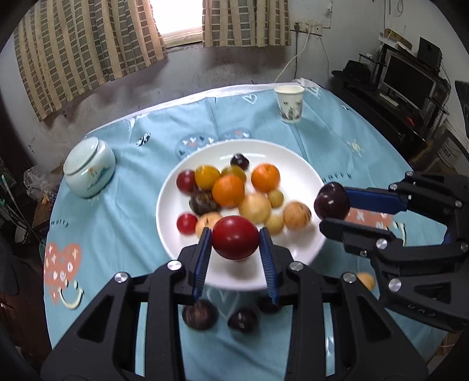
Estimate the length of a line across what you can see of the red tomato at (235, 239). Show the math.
Physical size ≈ 3.0 cm
Edge pixels: (235, 215), (235, 260)
Size in the image = 260 − 215 = 45 px
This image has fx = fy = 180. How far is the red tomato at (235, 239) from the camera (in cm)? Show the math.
Distance = focal length × physical size / size in the image = 180 × 3.0 / 45 = 12.0 cm
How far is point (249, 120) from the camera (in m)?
0.414
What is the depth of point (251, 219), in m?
0.238
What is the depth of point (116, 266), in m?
0.218
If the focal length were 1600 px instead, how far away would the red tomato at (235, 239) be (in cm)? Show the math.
Distance = focal length × physical size / size in the image = 1600 × 3.0 / 45 = 106.7 cm
